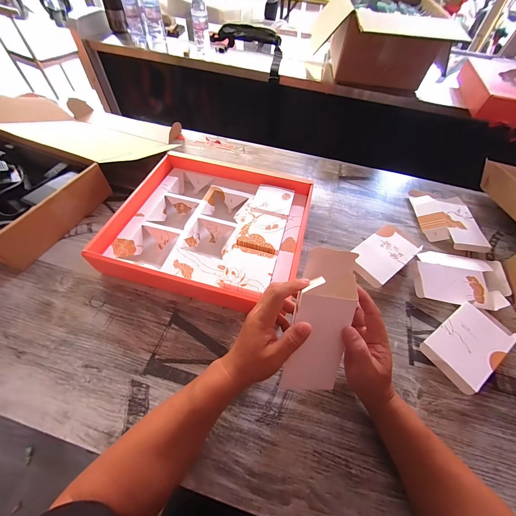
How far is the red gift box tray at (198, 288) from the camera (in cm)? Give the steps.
Edge pixels: (97, 233), (297, 273)
Actual span ≈ 44.8 cm
Span in pixels = √((297 - 97)² + (273 - 233)²) = 204 px
Focal length ≈ 240 px
Distance = focal length × actual span / span in pixels = 240 × 44.8 / 204 = 52.7 cm
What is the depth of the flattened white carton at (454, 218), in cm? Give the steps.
Edge pixels: (409, 192), (490, 250)
Actual span ≈ 24.7 cm
Span in pixels = √((490 - 409)² + (250 - 192)²) = 100 px
Distance = focal length × actual span / span in pixels = 240 × 24.7 / 100 = 59.3 cm
